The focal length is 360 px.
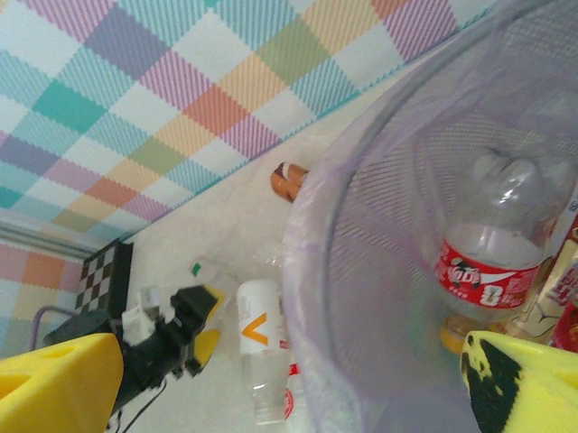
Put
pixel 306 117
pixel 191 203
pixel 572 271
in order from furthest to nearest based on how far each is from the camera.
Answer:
1. pixel 191 203
2. pixel 306 117
3. pixel 572 271

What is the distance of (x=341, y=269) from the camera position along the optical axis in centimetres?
19.6

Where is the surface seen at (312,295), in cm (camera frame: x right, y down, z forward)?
(1.4, 3.8, 17.3)

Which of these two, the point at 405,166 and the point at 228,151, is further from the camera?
the point at 228,151

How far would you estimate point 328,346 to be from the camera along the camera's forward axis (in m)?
0.165

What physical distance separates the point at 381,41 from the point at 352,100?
0.104 metres

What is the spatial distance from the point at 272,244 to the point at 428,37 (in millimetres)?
414

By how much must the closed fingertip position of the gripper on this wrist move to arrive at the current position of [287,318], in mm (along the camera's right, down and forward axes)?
(0, 12, 72)

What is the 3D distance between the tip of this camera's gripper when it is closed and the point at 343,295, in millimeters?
106

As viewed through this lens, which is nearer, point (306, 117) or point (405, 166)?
point (405, 166)

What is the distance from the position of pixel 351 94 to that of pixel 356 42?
0.097 metres

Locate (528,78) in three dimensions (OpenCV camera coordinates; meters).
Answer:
(0.135, -0.077, 0.194)

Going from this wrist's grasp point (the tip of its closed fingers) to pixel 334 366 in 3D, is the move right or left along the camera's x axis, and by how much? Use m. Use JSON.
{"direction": "right", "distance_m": 0.020}

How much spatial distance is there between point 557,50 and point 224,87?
0.497 metres

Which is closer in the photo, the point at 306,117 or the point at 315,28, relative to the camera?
the point at 315,28

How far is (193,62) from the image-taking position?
55.1 cm

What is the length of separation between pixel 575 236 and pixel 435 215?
0.089 meters

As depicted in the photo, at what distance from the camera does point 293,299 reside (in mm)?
168

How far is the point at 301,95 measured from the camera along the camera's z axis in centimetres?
62.4

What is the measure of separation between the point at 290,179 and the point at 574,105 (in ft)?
1.248

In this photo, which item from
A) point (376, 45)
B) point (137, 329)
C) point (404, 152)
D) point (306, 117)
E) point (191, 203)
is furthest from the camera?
point (191, 203)

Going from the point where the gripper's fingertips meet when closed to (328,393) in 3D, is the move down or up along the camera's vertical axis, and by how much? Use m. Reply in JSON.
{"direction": "down", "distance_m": 0.035}

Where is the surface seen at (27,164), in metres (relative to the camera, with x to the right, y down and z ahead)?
(-0.517, -0.107, 0.707)

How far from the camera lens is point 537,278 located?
0.794ft

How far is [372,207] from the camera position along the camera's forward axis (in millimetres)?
209

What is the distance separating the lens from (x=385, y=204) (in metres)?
0.214

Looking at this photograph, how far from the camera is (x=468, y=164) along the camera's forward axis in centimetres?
22.9
